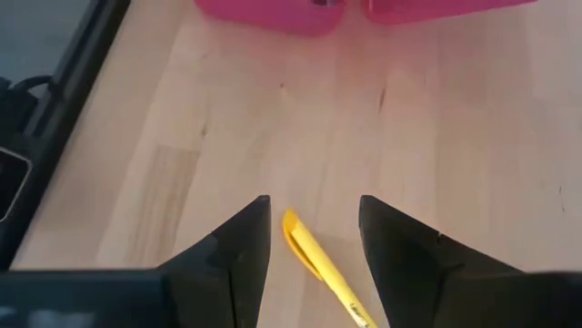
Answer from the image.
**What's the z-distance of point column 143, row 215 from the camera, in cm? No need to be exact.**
20 cm

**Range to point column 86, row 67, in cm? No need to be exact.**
22 cm

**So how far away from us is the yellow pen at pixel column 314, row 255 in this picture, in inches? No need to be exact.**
8 in

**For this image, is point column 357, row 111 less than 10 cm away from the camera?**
no

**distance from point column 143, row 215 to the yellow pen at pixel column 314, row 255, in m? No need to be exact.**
0.12 m

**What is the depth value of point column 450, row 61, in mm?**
267 mm

